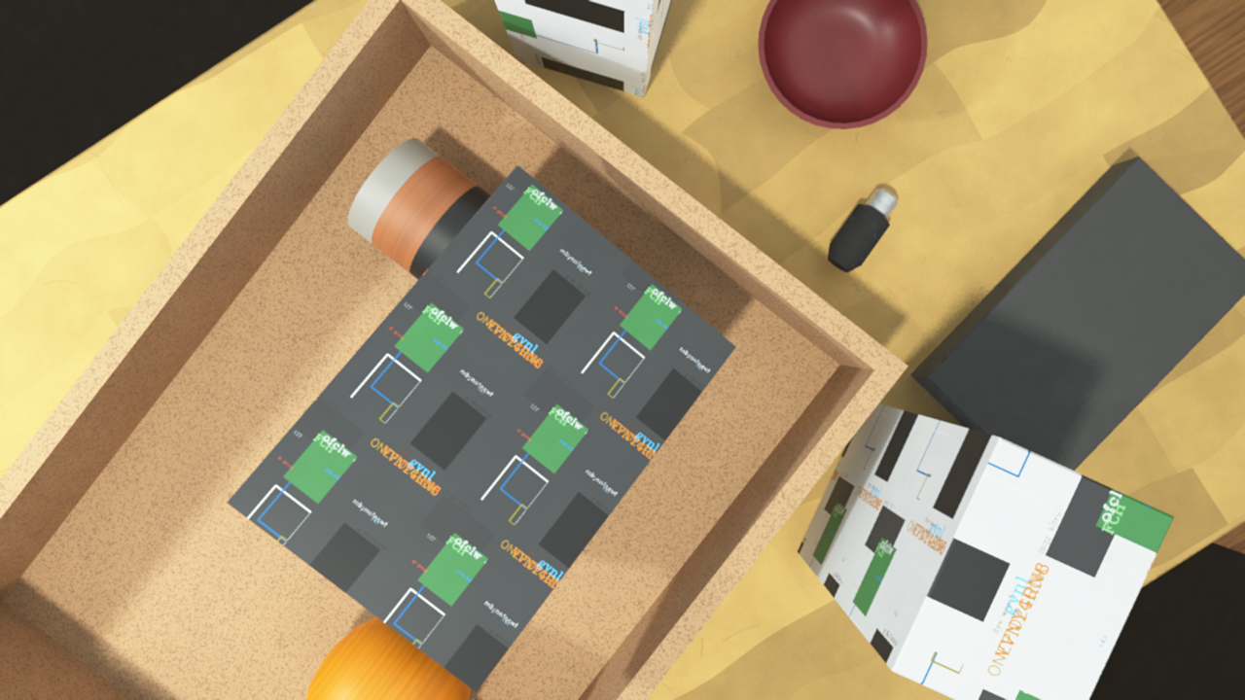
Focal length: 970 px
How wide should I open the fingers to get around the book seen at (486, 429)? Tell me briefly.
Around 5.0 inches across.
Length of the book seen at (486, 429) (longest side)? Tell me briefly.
It's 7.3 inches long.
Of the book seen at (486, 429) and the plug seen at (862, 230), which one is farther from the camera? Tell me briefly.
The more distant is the plug.
